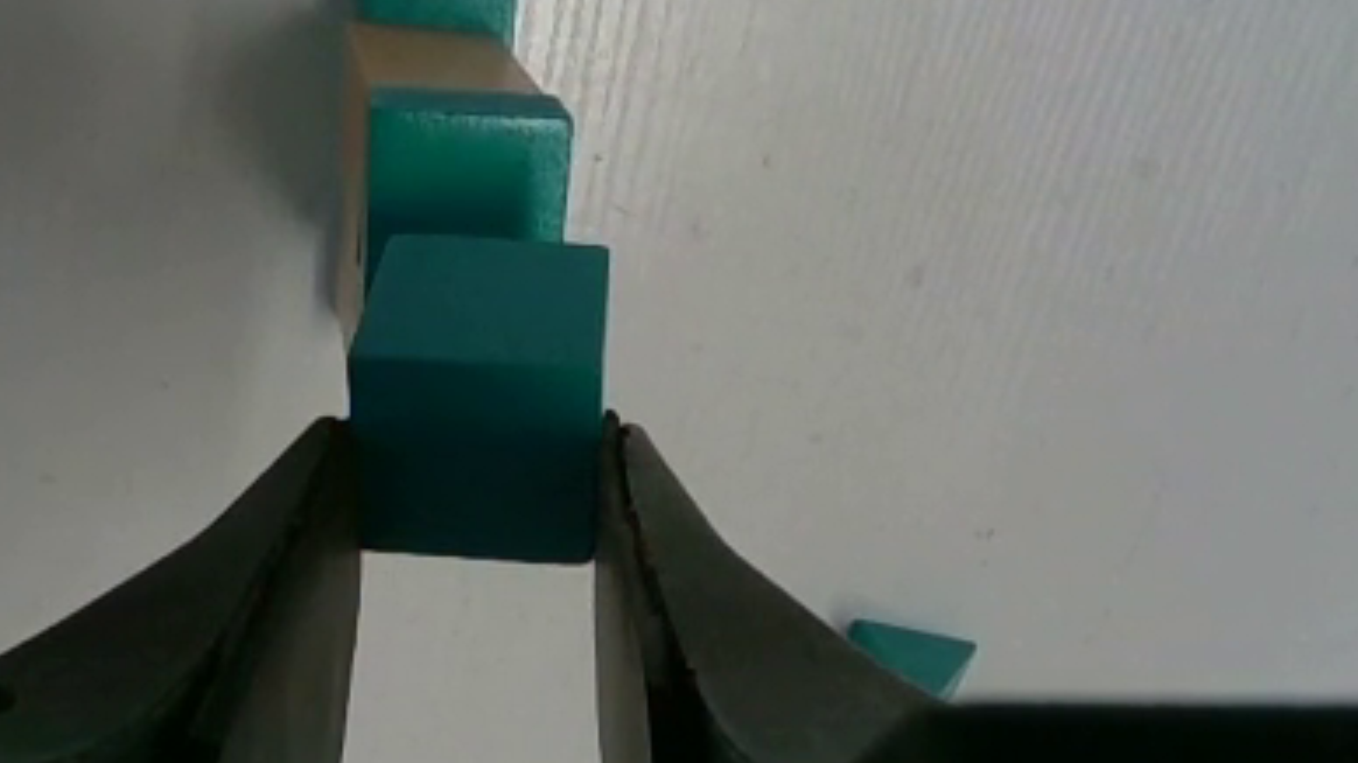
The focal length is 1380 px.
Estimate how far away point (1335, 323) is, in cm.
31.4
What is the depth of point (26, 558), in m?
0.27
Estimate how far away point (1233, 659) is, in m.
0.35
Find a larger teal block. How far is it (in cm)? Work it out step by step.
Location: (463, 162)
Edge pixels: (369, 185), (568, 185)
Size in pixels = 568 - 369 = 199 px
Actual size: about 2.5 cm
Distance from the camera = focal length * actual size / size in pixels = 1380 * 2.5 / 199 = 17.3 cm
